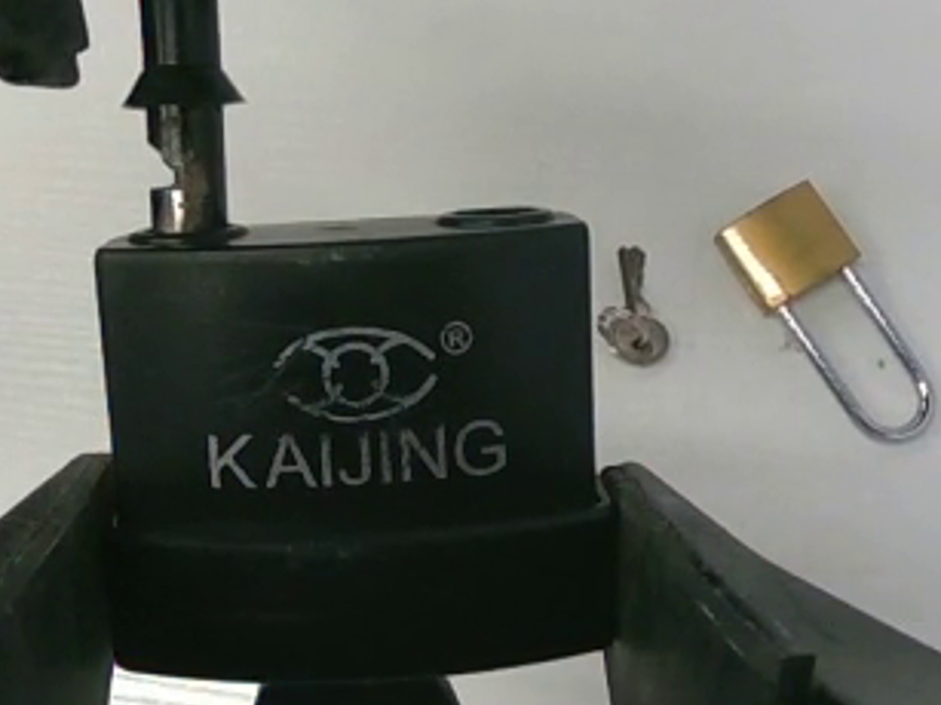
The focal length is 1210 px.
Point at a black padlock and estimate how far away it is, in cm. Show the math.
Location: (354, 452)
Opposite edges: (115, 463), (590, 433)
Span in pixels = √((590 − 115)² + (463 − 433)²) = 476 px
True span ≈ 5.1 cm
Depth = focal length × true span / span in pixels = 1210 × 5.1 / 476 = 13.0 cm
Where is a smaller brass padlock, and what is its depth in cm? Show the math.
Location: (792, 246)
Opposite edges: (760, 207), (918, 433)
Span in pixels = √((918 − 760)² + (433 − 207)²) = 276 px
True span ≈ 7.3 cm
Depth = focal length × true span / span in pixels = 1210 × 7.3 / 276 = 32.0 cm
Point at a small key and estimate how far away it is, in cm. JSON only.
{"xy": [636, 332], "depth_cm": 33.0}
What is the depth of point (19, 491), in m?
0.342
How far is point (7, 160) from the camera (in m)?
0.370
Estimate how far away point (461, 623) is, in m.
0.127
